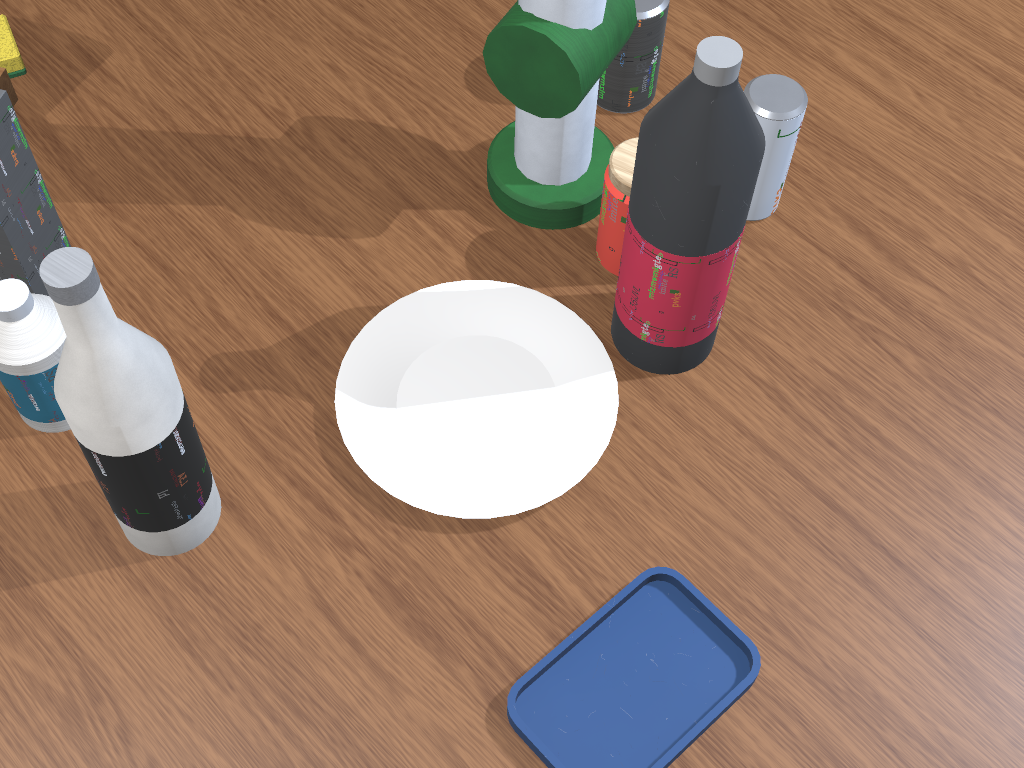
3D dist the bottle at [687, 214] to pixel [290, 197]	42.1 centimetres
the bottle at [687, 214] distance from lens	90.2 centimetres
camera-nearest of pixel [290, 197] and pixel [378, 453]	Pixel [378, 453]
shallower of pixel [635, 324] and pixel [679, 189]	Pixel [679, 189]
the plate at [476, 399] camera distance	104.8 centimetres
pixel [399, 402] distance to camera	104.4 centimetres
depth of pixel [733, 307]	110.9 centimetres
